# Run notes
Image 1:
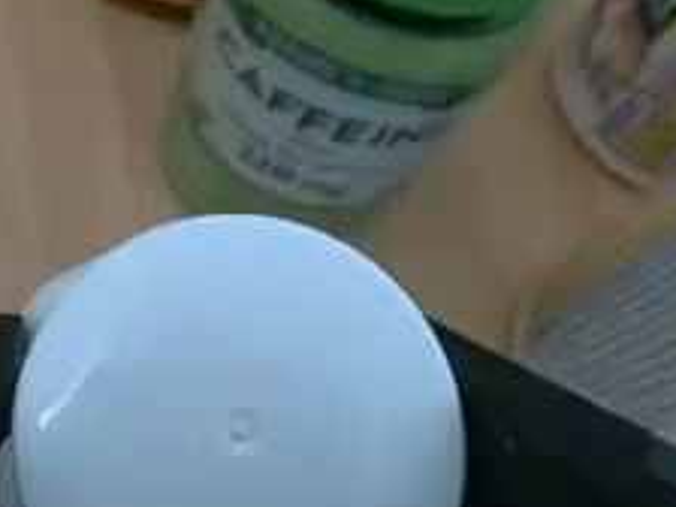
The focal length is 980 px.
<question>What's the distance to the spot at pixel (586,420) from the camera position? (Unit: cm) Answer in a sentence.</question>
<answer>I'd estimate 8.6 cm.</answer>
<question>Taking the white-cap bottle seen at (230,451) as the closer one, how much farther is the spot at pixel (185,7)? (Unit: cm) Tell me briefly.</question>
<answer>11.9 cm behind.</answer>
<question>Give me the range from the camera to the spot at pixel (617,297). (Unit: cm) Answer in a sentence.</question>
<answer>The camera is 17.0 cm from the spot at pixel (617,297).</answer>
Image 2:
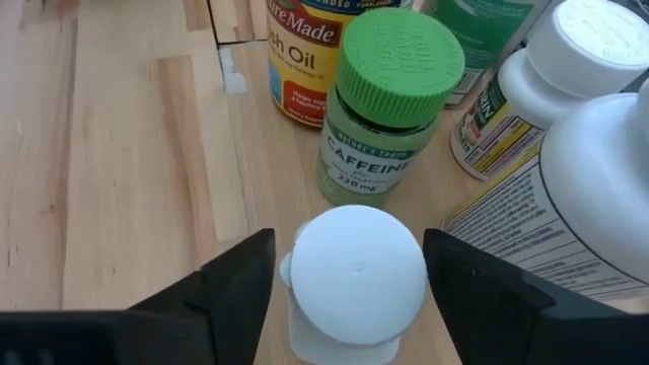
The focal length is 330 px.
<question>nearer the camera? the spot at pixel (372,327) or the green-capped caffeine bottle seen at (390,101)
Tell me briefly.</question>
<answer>The spot at pixel (372,327), I think.</answer>
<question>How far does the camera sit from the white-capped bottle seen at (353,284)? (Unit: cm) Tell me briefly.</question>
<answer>8.8 cm.</answer>
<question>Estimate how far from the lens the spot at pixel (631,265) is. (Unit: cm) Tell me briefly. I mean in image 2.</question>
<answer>9.4 cm.</answer>
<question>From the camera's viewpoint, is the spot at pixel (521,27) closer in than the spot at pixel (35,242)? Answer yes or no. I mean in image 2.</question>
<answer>yes</answer>
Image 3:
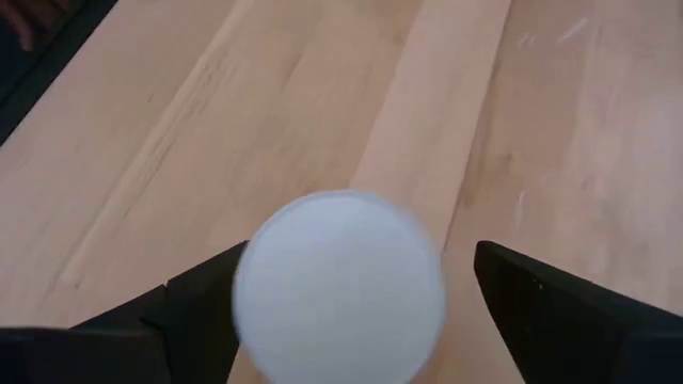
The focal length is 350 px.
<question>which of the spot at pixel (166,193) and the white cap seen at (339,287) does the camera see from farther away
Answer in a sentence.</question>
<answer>The spot at pixel (166,193), it's more distant.</answer>
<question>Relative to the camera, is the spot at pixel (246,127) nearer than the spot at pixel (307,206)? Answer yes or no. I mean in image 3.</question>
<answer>no</answer>
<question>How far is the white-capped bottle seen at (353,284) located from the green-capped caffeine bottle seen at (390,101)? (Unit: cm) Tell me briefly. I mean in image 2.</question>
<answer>Around 6.3 cm, point to point.</answer>
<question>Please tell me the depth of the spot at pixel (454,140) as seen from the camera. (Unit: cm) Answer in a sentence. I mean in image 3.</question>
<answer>I'd say 16.8 cm.</answer>
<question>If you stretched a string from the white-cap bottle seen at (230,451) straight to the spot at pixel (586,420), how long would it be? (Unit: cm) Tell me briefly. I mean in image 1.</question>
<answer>Roughly 2.9 cm.</answer>
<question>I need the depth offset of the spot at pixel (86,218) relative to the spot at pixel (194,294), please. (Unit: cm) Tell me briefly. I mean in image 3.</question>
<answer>by 7.6 cm</answer>
